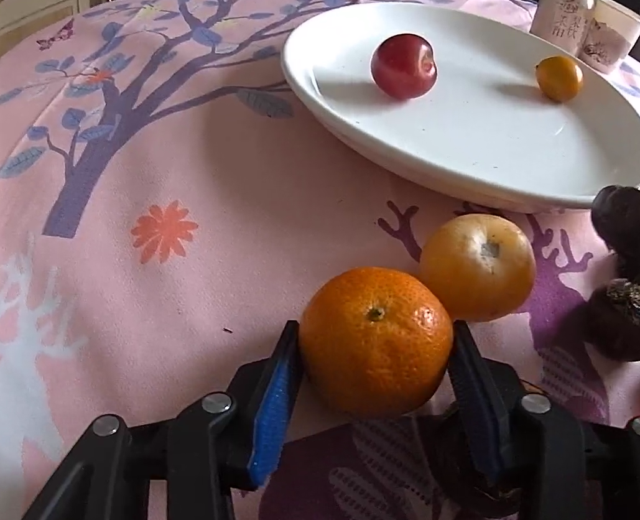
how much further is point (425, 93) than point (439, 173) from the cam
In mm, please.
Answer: 70 millimetres
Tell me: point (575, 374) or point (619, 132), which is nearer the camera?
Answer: point (575, 374)
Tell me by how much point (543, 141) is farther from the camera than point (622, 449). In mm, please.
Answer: 147 millimetres
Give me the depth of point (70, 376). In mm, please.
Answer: 121 millimetres
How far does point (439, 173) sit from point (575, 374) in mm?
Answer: 99 millimetres
